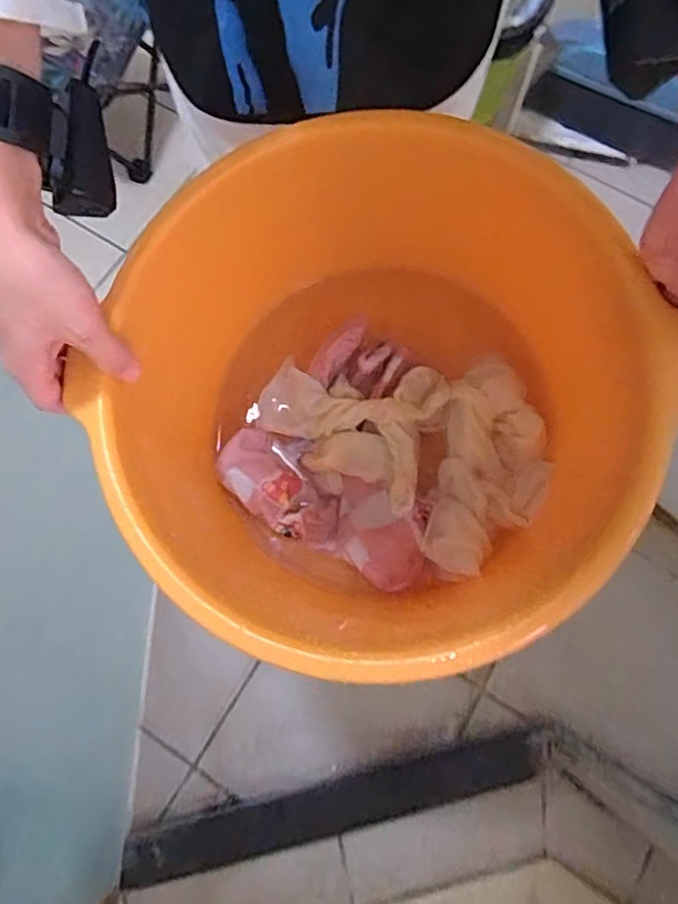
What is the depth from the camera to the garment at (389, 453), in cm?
52.9
